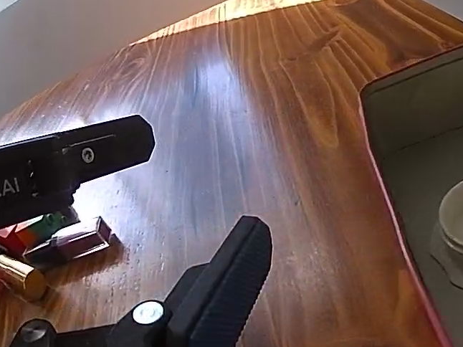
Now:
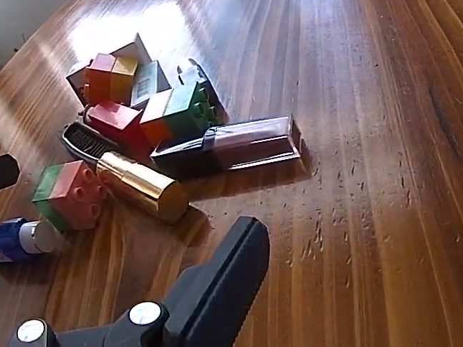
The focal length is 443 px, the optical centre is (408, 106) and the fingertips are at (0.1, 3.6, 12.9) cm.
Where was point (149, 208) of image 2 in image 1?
[24, 291]
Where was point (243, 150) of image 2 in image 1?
[74, 245]
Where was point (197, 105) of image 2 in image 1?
[48, 215]
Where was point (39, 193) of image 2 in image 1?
out of view
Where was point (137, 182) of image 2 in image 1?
[15, 274]
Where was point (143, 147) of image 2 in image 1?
[20, 248]
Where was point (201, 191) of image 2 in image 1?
[54, 276]
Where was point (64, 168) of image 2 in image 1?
out of view
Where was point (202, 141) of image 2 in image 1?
[50, 240]
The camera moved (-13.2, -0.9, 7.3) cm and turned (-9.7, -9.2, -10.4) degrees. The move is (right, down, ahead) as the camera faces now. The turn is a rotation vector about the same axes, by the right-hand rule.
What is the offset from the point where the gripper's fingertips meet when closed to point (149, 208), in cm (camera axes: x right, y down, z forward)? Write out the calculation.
Match in image 1: (24, 291)
Lens distortion: too large to triangulate
Depth ≈ 21.0 cm
Right of the camera ≈ -14.4 cm
Down from the camera ≈ 5.6 cm
From the fingertips = (right, down, depth) - fingertips = (-14.4, 5.6, 21.0) - (0.1, 3.6, 12.9) = (-14.5, 2.0, 8.1) cm
Between the fingers? no
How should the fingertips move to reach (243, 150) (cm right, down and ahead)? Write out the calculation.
Match in image 1: (74, 245)
Lens distortion: too large to triangulate
Depth ≈ 23.1 cm
Right of the camera ≈ -9.1 cm
Down from the camera ≈ 2.4 cm
From the fingertips = (right, down, depth) - fingertips = (-9.1, 2.4, 23.1) - (0.1, 3.6, 12.9) = (-9.2, -1.2, 10.2) cm
Between the fingers? no
